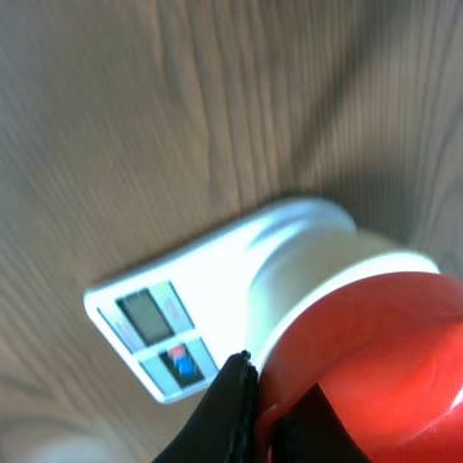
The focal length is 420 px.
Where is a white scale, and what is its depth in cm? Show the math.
Location: (208, 304)
Endpoints: (120, 355), (376, 235)
Size in pixels = √((376 - 120)² + (355 - 235)²) = 283 px
Physical size ≈ 21.9 cm
Depth = focal length · physical size / size in pixels = 420 · 21.9 / 283 = 32.5 cm
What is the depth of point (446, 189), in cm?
43.3
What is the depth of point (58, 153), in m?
0.240
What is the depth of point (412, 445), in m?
0.104
